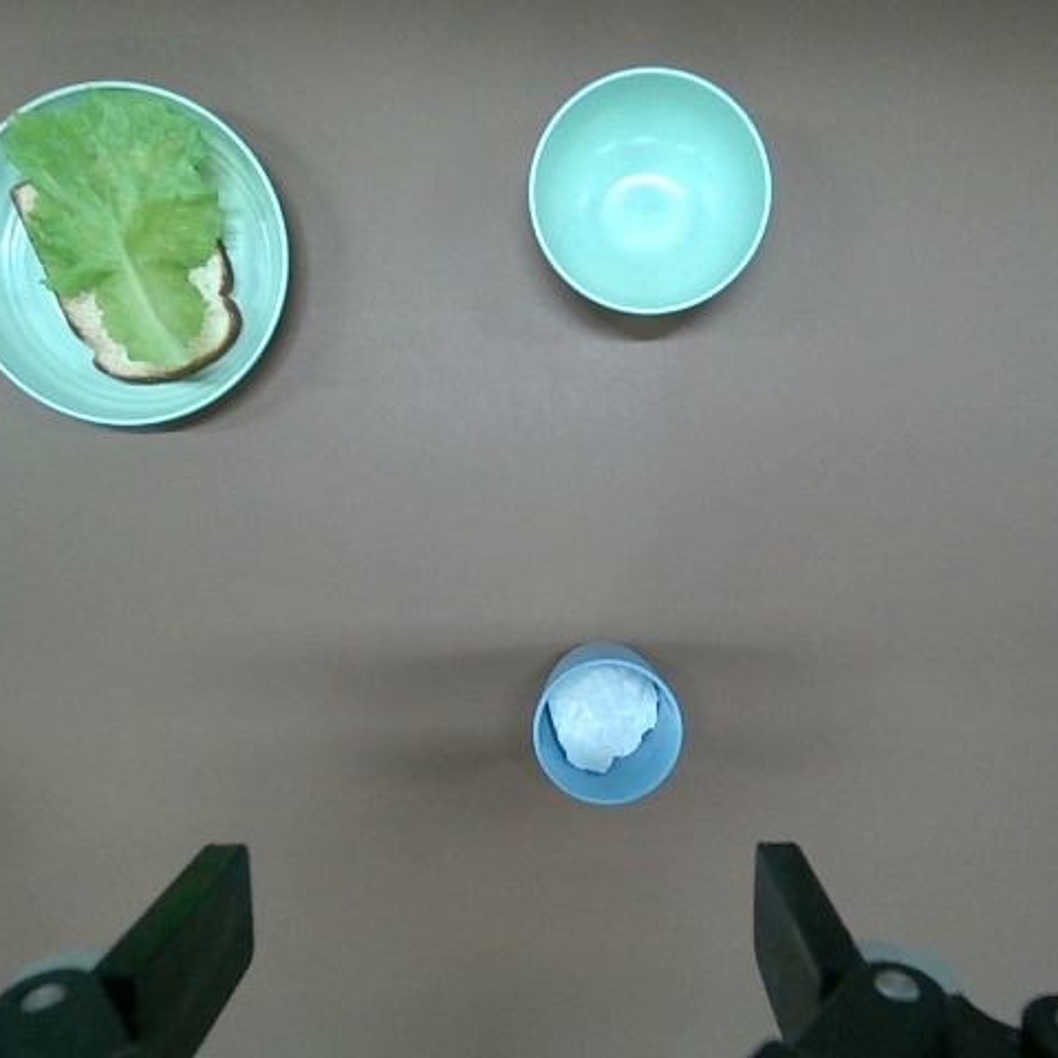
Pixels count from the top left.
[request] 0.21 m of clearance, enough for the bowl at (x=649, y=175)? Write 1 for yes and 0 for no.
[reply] 1
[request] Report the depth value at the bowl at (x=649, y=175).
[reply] 51.1 cm.
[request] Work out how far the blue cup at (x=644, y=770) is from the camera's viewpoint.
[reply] 47.9 cm.
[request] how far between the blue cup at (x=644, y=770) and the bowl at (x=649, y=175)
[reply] 35.0 cm.
